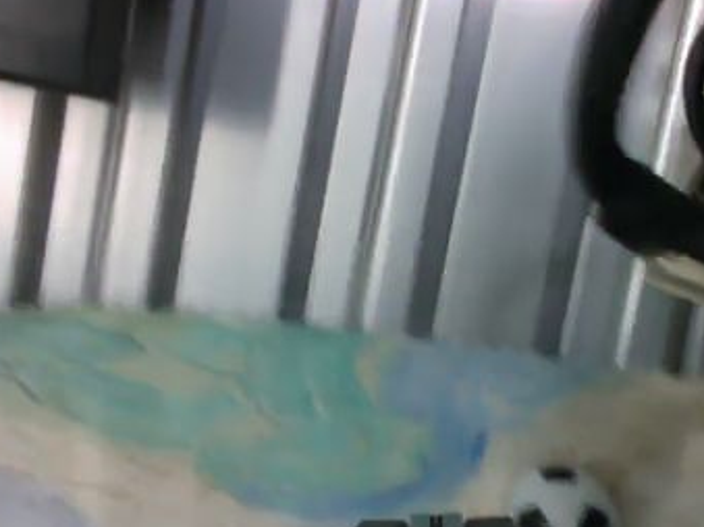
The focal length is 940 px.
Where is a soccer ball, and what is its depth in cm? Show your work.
Position in the image: (563, 511)
Edges: (516, 492), (618, 520)
Span in the image = sqrt((618 - 516)^2 + (520 - 492)^2) = 106 px
Actual span: about 3.0 cm
Distance from the camera = focal length * actual span / span in the image = 940 * 3.0 / 106 = 26.6 cm
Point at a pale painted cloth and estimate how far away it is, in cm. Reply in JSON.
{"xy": [46, 459], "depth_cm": 28.5}
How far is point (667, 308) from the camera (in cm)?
28.5
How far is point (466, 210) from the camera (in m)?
0.282
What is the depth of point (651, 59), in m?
0.278
